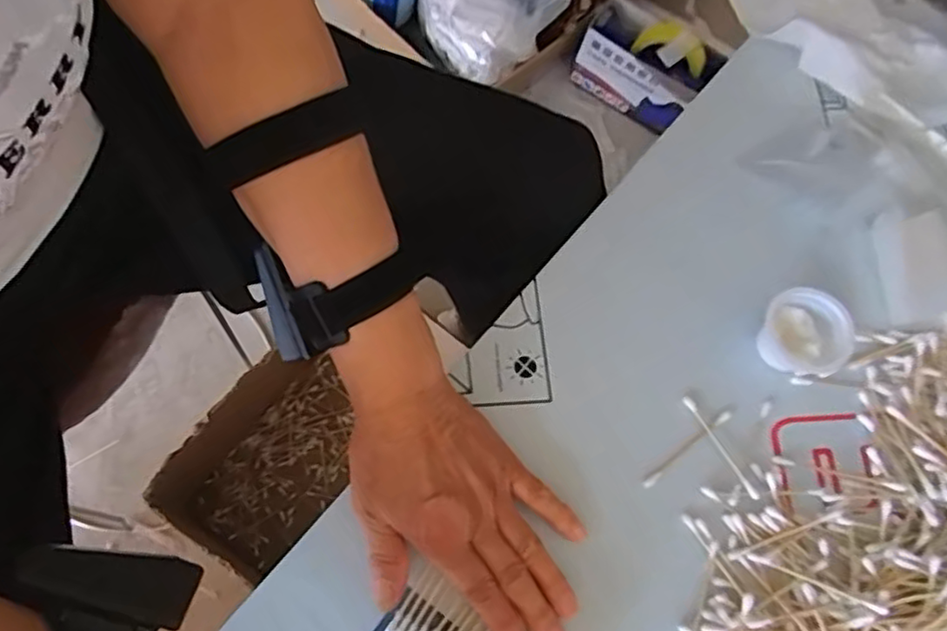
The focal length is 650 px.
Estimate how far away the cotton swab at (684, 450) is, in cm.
40.3
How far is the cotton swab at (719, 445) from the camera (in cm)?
40.2
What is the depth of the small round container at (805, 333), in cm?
41.0
